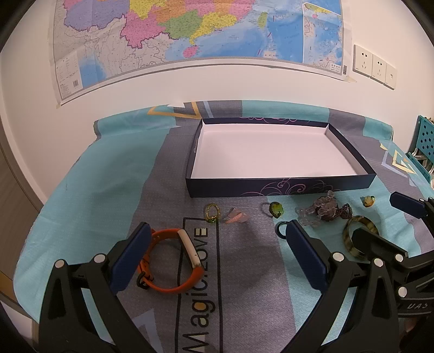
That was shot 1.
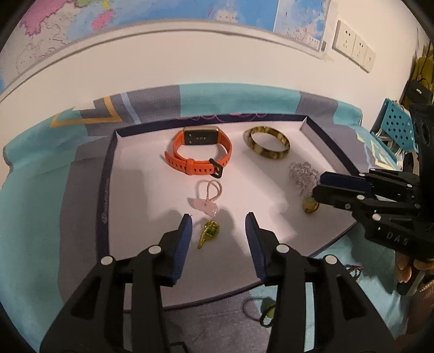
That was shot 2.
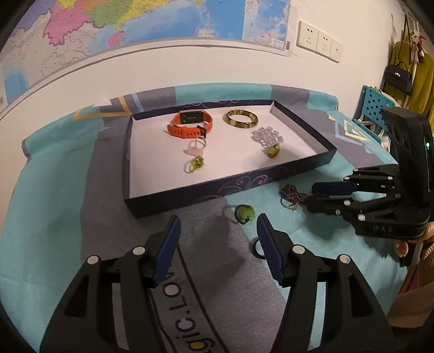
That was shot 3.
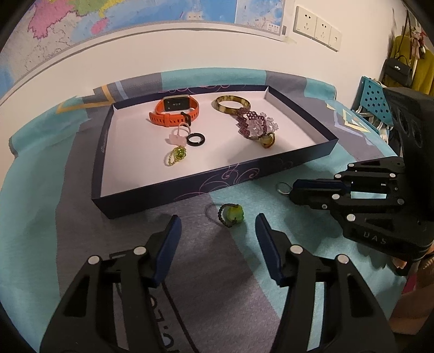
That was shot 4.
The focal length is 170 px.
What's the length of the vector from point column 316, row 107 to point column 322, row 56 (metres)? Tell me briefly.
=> Looks like 0.258 m.
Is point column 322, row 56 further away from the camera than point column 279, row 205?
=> Yes.
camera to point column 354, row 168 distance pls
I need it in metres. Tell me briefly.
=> 0.132 m, roughly.
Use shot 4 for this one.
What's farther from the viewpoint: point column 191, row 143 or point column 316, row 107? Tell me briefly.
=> Point column 316, row 107 sits farther back.
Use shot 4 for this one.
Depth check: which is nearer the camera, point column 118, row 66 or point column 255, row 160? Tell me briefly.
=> It looks like point column 255, row 160 is nearer.
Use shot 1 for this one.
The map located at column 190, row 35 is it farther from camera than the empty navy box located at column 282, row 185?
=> Yes.
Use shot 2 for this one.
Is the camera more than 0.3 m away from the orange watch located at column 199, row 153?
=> No.
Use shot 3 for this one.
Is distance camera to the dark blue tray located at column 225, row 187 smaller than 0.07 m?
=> No.
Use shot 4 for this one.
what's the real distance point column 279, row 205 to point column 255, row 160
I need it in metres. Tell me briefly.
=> About 0.050 m, straight-line.
